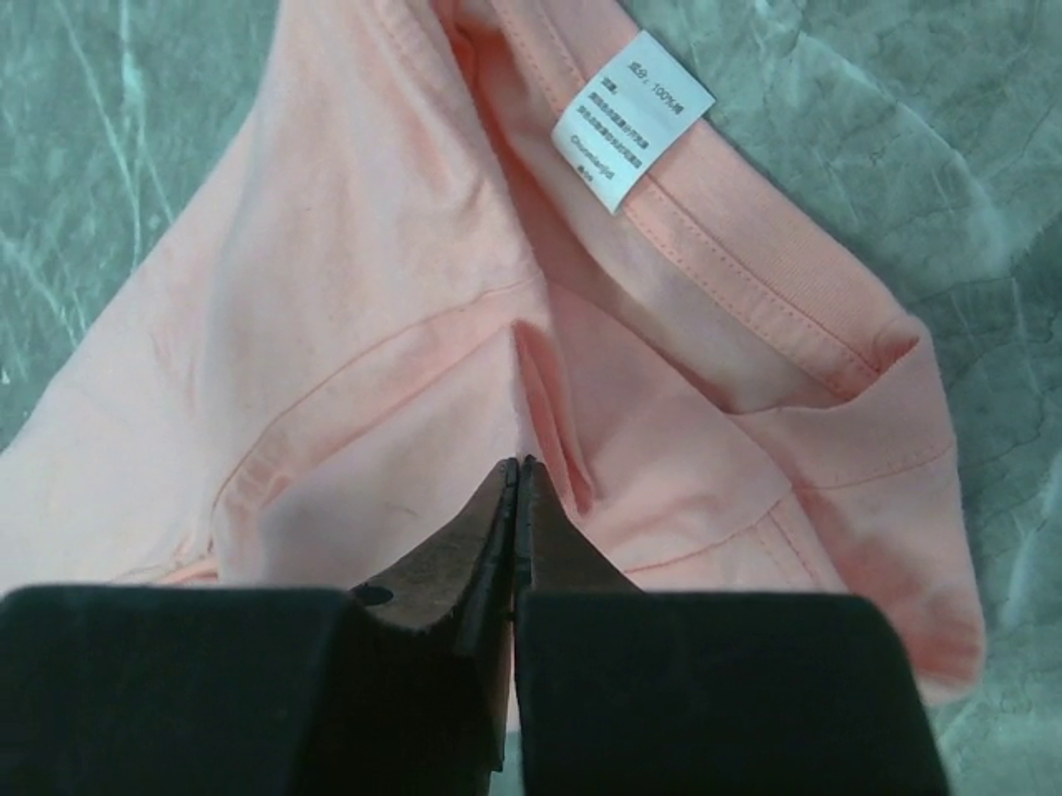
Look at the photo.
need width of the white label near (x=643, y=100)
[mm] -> Around 34 mm, I'd say.
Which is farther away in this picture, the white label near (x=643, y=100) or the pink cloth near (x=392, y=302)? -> the pink cloth
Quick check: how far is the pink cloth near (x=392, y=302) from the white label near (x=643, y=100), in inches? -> approx 3.4 in
